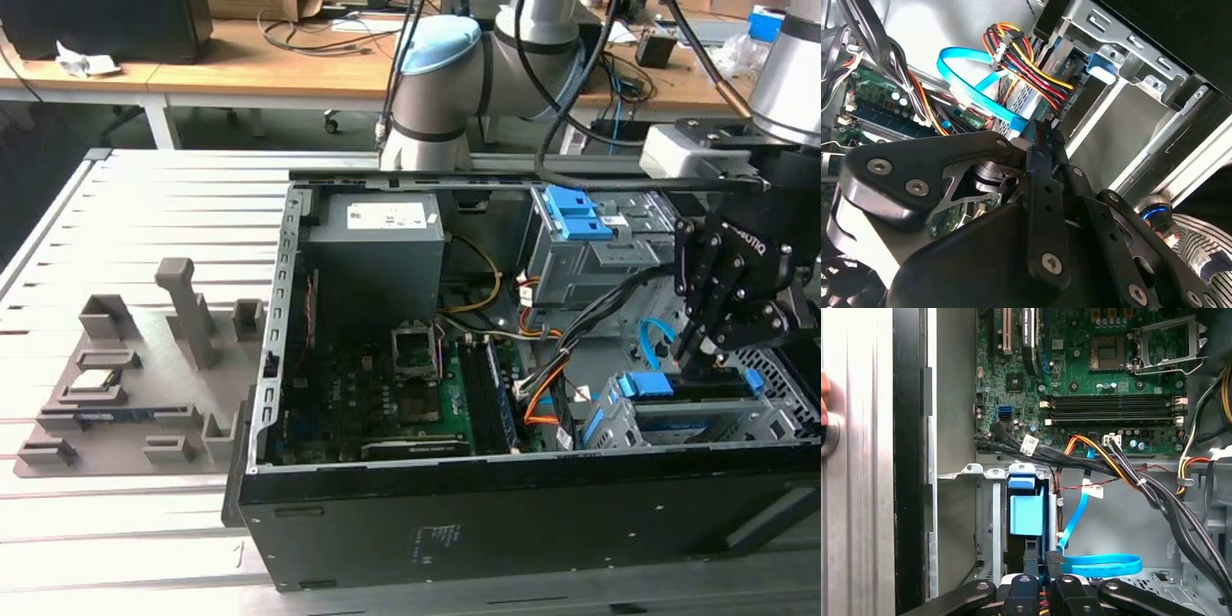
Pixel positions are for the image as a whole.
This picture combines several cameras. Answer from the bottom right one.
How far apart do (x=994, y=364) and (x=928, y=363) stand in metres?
0.160

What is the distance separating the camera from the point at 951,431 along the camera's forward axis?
240 mm

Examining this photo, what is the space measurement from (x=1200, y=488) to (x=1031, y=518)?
0.182 metres

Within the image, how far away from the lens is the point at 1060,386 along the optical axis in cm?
30.4

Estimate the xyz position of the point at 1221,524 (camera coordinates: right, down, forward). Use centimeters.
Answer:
(22.5, 6.8, 28.9)

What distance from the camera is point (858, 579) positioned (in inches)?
14.24

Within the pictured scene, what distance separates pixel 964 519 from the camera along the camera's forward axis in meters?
0.286

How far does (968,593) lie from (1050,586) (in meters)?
0.039

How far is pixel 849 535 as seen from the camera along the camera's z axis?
0.362 m

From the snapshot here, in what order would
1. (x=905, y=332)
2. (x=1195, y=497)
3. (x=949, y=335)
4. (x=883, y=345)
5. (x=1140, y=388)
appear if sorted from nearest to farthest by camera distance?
1. (x=905, y=332)
2. (x=949, y=335)
3. (x=1195, y=497)
4. (x=1140, y=388)
5. (x=883, y=345)

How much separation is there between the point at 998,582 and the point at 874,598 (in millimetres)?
290

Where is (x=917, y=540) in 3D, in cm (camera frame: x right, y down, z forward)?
(-6.9, 4.8, 16.2)

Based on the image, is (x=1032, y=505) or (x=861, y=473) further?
(x=861, y=473)

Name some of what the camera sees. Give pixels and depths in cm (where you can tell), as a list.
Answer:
- green motherboard (1110, 385): 29.5 cm
- light blue flat data cable (1103, 565)

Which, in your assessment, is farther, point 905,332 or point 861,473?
point 861,473

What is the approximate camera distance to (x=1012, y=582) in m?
0.112

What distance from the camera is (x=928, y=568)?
16.7 cm

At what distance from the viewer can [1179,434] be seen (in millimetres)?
278
